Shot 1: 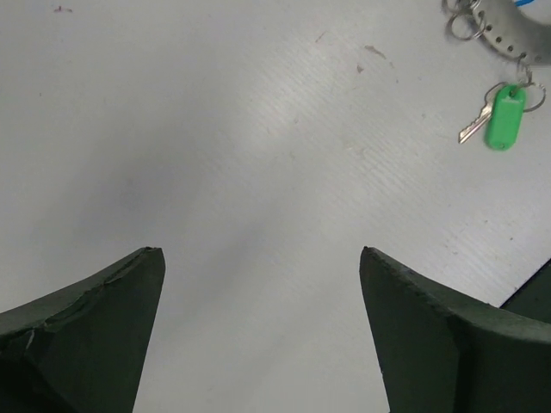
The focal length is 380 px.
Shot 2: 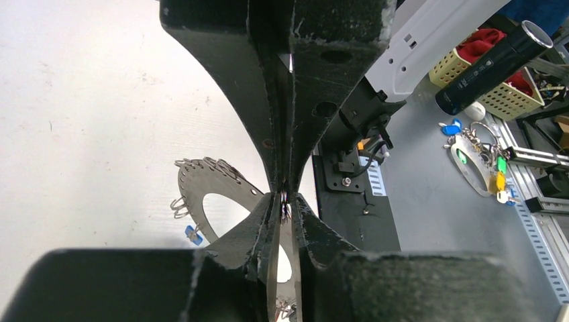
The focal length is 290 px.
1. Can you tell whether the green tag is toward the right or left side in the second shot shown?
right
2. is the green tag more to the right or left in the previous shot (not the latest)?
right
